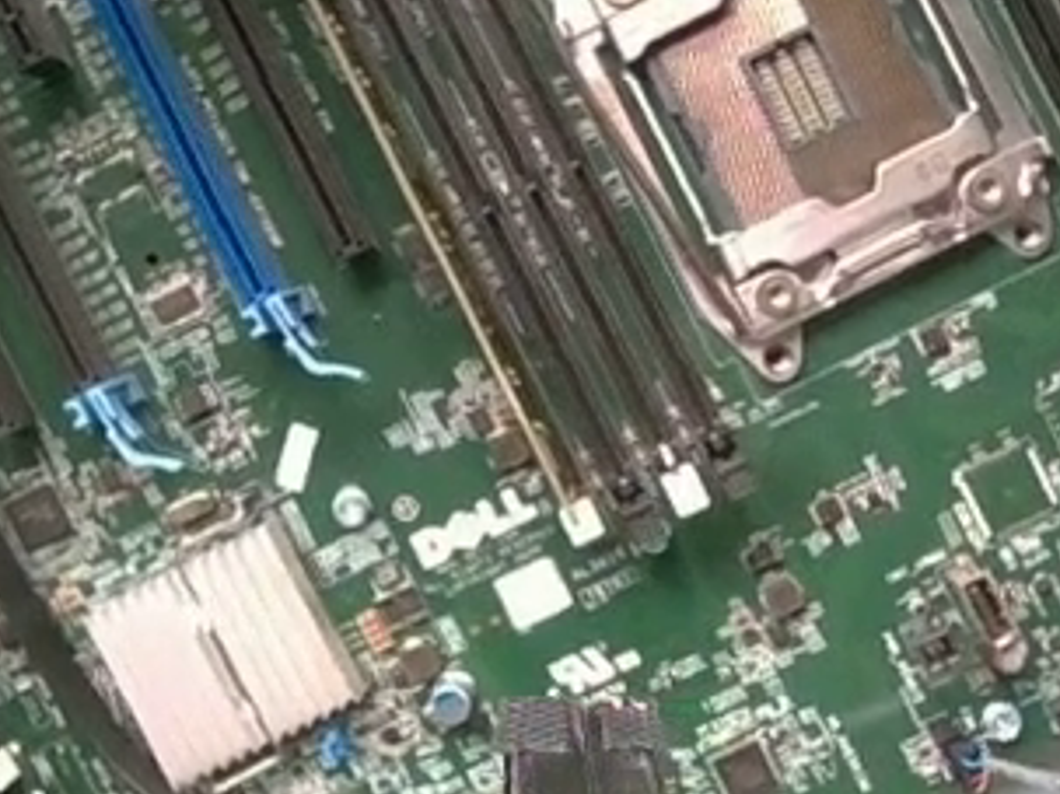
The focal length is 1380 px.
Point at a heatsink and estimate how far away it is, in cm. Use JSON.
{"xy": [229, 662], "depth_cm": 28.1}
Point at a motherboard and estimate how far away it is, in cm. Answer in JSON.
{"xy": [530, 131], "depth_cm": 28.3}
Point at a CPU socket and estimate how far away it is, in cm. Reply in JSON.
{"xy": [795, 78], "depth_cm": 27.8}
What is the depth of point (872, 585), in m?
0.283
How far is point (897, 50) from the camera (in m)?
0.276
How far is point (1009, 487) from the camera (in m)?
0.281
